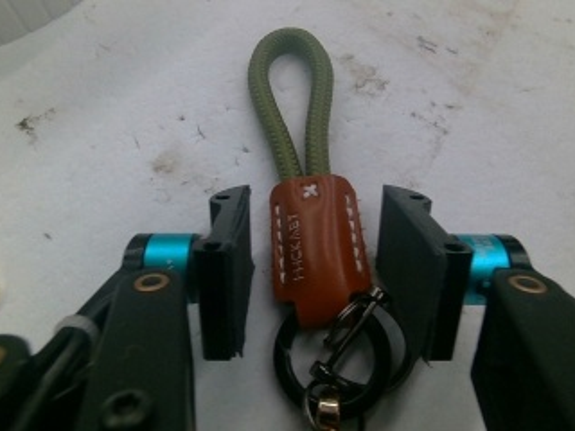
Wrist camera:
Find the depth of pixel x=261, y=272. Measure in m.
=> Around 0.109 m.
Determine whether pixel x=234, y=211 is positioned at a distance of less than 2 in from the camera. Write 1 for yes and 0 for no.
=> 0
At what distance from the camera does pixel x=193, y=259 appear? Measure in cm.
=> About 7.9 cm from the camera.
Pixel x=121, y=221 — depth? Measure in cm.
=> It's about 11.5 cm away.
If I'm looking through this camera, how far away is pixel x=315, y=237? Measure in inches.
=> That's 4.0 in.
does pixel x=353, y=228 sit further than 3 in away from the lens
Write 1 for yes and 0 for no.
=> 1
